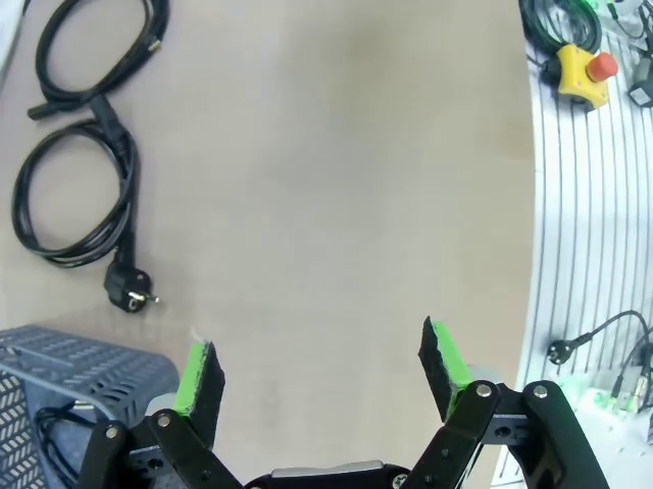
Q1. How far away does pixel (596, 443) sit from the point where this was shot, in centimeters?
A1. 36.2 cm.

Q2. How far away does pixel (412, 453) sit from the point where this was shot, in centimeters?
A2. 30.7 cm.

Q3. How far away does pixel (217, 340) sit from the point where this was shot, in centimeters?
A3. 30.0 cm.

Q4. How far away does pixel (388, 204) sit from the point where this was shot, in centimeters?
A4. 30.0 cm.

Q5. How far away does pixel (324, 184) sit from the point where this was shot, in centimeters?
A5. 29.9 cm.

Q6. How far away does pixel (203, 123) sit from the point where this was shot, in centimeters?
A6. 29.5 cm.

